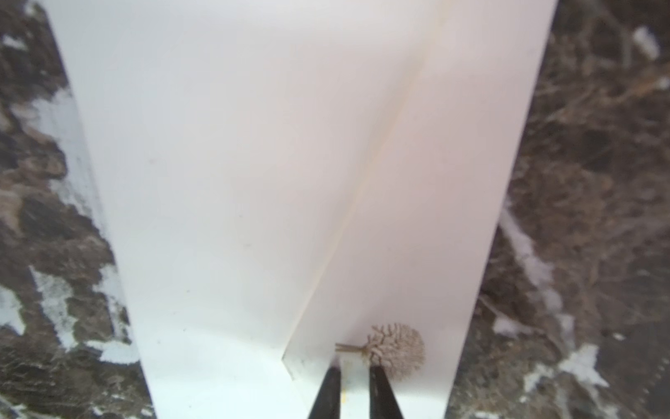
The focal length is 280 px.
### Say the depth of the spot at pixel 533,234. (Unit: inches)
From the lens, the spot at pixel 533,234 is about 2.7 in away.

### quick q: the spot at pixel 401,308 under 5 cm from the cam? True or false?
False.

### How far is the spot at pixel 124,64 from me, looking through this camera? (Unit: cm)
The spot at pixel 124,64 has a depth from the camera of 7.0 cm.

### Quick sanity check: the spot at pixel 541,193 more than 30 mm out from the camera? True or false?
True.

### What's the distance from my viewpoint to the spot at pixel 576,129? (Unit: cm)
From where the picture was taken, the spot at pixel 576,129 is about 5.8 cm away.

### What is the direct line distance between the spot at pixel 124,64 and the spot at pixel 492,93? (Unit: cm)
As the crow flies, the spot at pixel 124,64 to the spot at pixel 492,93 is 8.6 cm.

